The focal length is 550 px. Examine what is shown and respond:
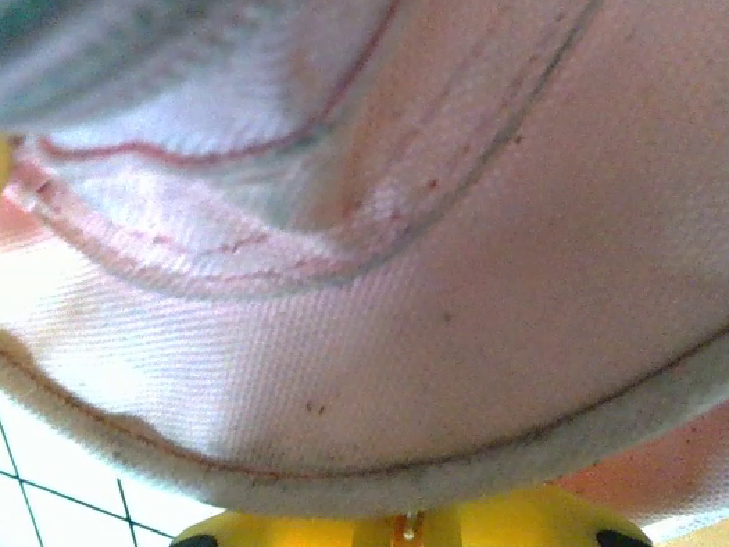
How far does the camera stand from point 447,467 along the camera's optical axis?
63 millimetres

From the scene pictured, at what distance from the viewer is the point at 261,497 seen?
0.067 meters

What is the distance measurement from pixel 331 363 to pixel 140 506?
31.4 centimetres

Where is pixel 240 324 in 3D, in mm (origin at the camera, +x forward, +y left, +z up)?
(65, 14, -6)

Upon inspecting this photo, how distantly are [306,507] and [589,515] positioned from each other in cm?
3.4

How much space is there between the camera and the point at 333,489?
0.213ft

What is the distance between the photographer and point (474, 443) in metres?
0.063

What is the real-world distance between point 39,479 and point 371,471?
1.256ft

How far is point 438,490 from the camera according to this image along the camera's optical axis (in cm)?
6.2

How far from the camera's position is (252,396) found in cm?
6.6

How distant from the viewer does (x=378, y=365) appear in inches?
2.51

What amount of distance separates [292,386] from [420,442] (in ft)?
0.054

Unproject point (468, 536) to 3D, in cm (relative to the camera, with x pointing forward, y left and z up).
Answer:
(6.8, -1.3, -3.3)

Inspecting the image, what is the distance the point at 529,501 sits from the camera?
70 mm

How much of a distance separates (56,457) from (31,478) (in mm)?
44

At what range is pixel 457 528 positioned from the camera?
6.7cm

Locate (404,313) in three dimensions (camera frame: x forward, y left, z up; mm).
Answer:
(62, -5, -4)

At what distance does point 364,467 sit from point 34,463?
0.377 metres
